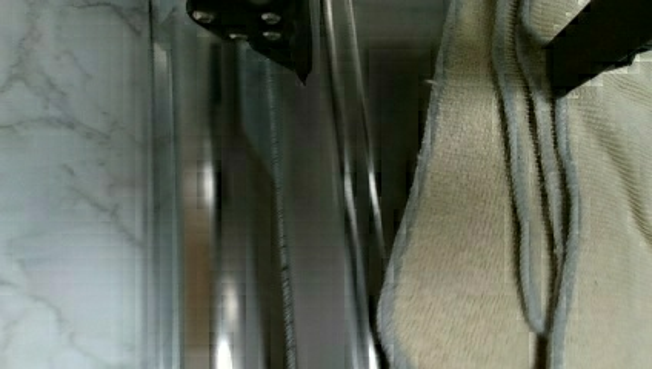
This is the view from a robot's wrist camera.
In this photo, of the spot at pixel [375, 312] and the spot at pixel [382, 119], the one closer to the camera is the spot at pixel [375, 312].
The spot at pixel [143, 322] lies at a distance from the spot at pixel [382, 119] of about 23.2cm.
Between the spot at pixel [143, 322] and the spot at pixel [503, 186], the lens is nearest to the spot at pixel [503, 186].
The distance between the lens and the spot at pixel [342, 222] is 17.9cm.
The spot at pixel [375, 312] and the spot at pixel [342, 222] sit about 3.5cm from each other.
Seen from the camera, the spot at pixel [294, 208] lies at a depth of 18.8cm.
